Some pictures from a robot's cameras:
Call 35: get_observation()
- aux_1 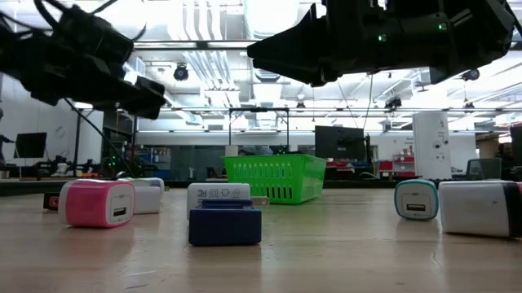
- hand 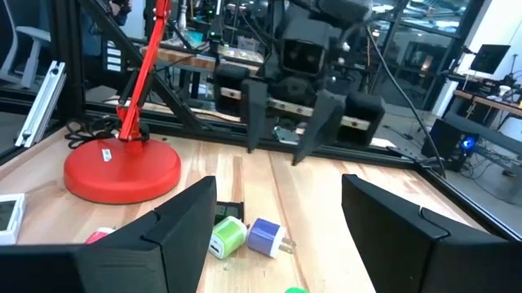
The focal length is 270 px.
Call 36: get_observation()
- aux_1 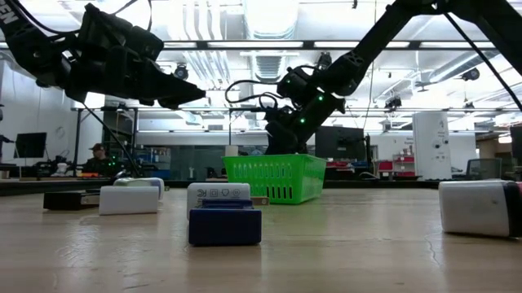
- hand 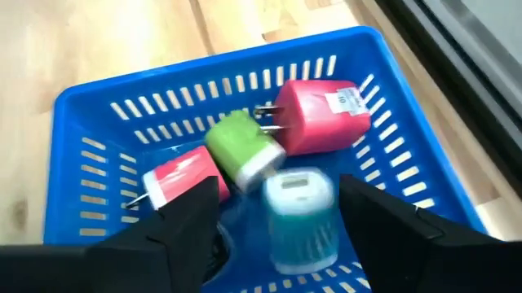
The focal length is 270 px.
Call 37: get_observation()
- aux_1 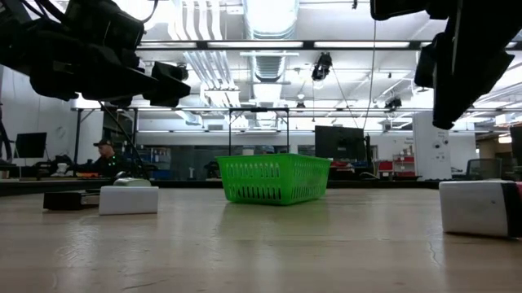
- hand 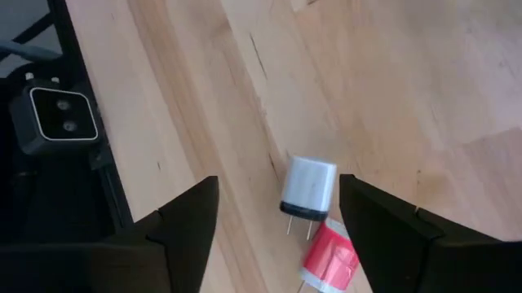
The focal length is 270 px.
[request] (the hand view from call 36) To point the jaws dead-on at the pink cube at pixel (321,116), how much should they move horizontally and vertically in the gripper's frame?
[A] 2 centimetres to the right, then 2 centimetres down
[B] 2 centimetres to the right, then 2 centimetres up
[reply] [B]
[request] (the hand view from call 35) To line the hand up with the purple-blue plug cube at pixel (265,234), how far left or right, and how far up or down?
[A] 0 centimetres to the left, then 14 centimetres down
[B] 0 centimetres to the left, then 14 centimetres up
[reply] [A]
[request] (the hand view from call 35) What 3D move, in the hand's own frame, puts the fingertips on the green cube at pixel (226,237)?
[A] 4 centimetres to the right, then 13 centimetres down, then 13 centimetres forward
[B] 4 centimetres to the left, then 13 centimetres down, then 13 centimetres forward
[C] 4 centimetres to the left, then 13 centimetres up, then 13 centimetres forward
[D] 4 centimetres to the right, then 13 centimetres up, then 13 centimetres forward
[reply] [B]
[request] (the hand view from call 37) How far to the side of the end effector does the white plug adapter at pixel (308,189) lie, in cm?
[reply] 2 centimetres to the right.
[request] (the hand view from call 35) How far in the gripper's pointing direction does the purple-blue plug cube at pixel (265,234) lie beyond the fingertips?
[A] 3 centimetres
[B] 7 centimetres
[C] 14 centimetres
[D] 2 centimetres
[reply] [C]
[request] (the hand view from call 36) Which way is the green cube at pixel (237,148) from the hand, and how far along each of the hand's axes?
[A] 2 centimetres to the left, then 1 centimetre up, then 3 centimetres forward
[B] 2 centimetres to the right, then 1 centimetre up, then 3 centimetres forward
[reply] [A]
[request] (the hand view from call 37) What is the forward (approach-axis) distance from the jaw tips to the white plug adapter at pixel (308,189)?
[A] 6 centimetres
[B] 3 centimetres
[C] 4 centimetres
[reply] [C]
